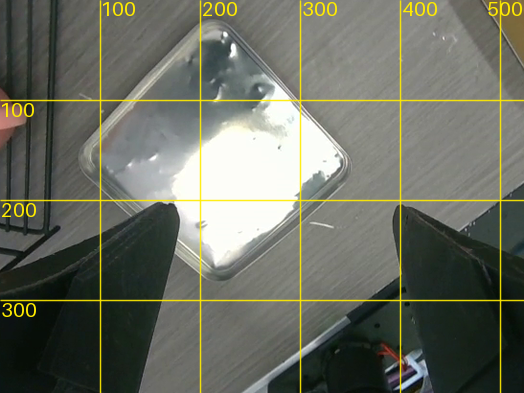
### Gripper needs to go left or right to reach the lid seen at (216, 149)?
Left

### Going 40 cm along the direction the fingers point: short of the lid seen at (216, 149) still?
No

